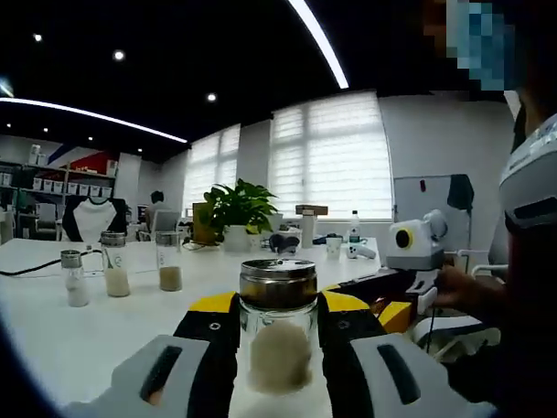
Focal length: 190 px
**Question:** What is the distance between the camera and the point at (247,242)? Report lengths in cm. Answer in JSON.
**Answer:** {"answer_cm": 90.8}

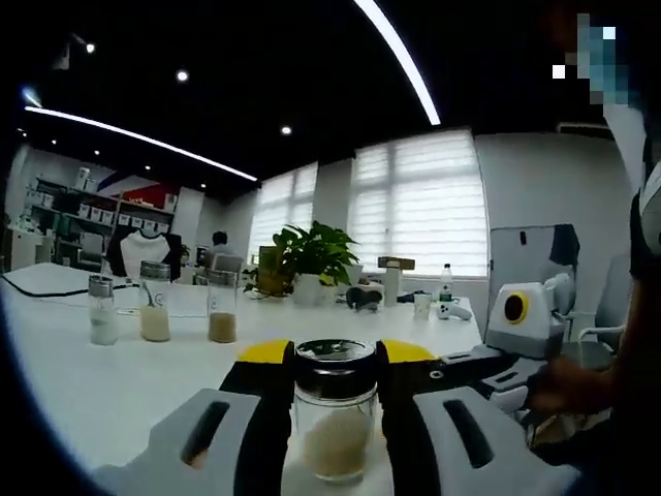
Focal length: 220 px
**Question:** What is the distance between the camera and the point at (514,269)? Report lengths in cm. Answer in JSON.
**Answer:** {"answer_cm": 141.8}

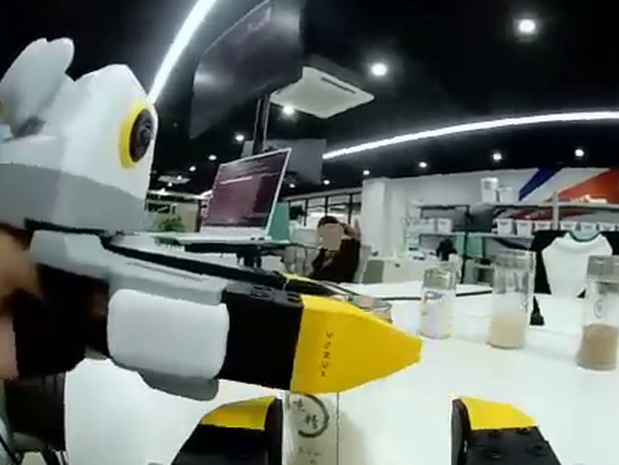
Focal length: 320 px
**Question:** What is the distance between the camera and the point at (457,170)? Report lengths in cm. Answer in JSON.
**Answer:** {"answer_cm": 526.4}

